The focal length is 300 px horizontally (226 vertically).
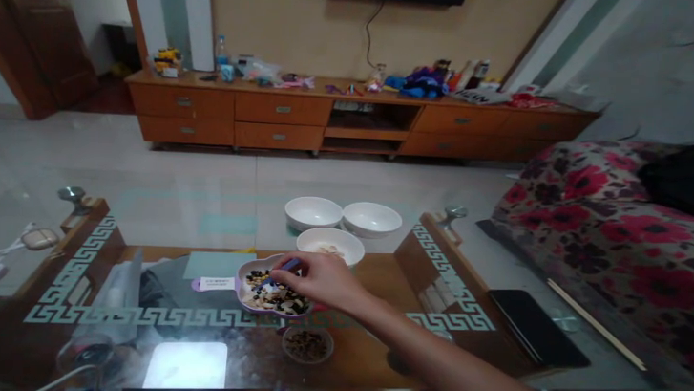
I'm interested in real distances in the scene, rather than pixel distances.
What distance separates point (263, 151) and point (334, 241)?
4.824 ft

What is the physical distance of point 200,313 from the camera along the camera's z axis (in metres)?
0.38

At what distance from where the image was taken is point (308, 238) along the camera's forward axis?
54.7 cm

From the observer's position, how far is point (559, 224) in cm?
124.3

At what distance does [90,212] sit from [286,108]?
1264 mm

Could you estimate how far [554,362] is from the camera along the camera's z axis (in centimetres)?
45.6

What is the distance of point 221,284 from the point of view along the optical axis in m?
0.39

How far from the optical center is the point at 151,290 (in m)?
0.59

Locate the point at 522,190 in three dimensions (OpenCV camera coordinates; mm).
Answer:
(714, -8, 1494)

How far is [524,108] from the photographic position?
2147 mm

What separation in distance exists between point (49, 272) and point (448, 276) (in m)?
0.79

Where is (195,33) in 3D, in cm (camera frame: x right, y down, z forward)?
(-83.4, -116.7, 167.9)

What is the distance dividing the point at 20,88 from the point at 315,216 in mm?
2511

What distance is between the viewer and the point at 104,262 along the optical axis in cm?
68.0

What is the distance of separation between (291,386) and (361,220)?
496mm

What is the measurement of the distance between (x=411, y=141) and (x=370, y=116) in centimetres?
43.5

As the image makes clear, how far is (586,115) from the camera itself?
2.35 m

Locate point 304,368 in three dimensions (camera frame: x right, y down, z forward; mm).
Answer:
(-86, 503, 583)
